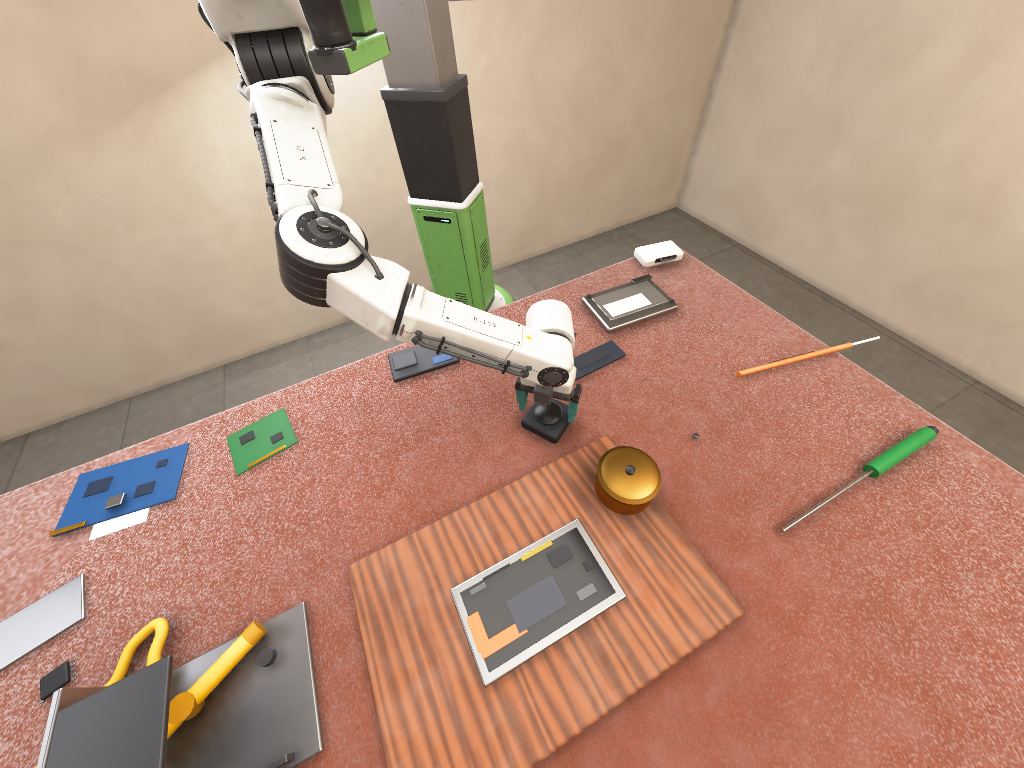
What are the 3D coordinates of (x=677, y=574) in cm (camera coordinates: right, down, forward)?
(27.0, 31.1, 59.8)

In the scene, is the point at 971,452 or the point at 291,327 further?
the point at 291,327

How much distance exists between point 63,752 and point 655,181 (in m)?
3.156

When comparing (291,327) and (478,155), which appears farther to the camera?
(291,327)

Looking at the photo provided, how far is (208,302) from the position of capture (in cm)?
178.4

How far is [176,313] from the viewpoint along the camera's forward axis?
1.754 metres

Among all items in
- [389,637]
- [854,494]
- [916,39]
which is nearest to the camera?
[389,637]

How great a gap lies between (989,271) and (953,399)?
54.4 cm

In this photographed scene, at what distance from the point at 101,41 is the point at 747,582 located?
2.234 metres

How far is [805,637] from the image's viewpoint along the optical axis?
54.8cm

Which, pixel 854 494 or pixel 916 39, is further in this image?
pixel 916 39

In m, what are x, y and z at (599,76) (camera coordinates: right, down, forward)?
(0.450, -1.580, 1.882)

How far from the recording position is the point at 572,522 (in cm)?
65.1

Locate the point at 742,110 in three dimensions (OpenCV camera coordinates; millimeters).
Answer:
(1330, -1578, 2113)

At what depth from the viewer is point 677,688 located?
521mm

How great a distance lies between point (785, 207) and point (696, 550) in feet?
7.697

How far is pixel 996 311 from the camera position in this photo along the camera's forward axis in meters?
1.539

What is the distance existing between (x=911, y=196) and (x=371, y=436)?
96.05 inches

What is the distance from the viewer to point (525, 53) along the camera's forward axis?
1.668 metres

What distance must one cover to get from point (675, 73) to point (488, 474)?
2.523m

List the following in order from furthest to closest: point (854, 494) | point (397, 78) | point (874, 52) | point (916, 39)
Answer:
point (874, 52) > point (916, 39) > point (397, 78) > point (854, 494)

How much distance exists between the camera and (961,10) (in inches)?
52.39

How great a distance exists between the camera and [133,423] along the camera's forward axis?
1817 millimetres
